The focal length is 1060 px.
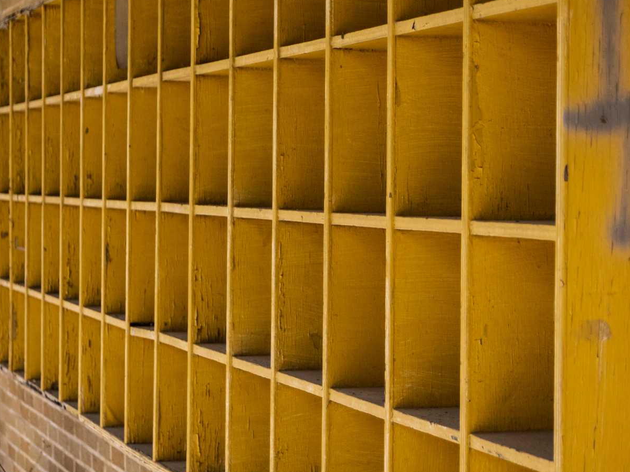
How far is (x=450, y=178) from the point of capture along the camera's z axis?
2.56 metres

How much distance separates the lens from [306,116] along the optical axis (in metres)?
3.01

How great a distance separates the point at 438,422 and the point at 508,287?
0.34 m

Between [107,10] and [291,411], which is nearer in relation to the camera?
[291,411]

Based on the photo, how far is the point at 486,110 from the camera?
226cm

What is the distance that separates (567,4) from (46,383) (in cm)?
349

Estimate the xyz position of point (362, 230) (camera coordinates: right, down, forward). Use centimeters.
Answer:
(12, -1, 280)

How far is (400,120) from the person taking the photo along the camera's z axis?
2.47 metres

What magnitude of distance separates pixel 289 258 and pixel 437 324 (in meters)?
0.61

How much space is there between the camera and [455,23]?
226 cm

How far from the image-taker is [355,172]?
2.78 m

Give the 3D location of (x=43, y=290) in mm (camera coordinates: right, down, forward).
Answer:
(-1238, 252, 4758)

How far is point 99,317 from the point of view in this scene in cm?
419

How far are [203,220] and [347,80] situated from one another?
0.95 meters

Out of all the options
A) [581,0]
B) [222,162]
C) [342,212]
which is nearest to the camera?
[581,0]

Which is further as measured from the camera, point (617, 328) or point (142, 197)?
point (142, 197)

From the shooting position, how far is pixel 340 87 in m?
2.73

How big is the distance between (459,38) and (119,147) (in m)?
2.02

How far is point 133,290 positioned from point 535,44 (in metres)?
2.08

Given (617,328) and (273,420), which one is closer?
(617,328)

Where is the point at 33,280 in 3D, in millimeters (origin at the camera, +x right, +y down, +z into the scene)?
(-1360, 216, 5035)

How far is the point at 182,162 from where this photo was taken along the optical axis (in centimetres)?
374

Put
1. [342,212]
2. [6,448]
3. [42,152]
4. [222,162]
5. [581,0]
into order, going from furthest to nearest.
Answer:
[6,448], [42,152], [222,162], [342,212], [581,0]
